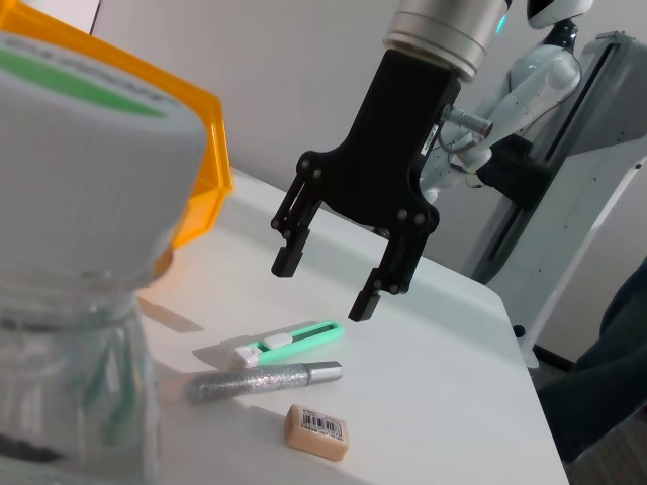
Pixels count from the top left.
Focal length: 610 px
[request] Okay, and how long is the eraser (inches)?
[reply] ~1.4 inches
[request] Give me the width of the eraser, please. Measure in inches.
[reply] ~0.9 inches
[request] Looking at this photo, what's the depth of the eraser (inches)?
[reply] ~12.6 inches
